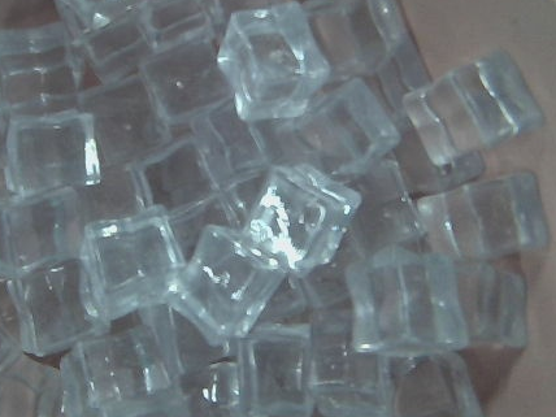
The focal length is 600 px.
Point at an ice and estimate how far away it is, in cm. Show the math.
Location: (478, 105)
Edge pixels: (456, 69), (488, 147)
Span in the image = √((488 − 456)² + (147 − 69)²) = 84 px
True span ≈ 2.1 cm
Depth = focal length × true span ÷ span in the image = 600 × 2.1 ÷ 84 = 15.0 cm
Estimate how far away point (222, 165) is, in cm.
17.0
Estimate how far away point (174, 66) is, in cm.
16.9
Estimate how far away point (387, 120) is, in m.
0.163
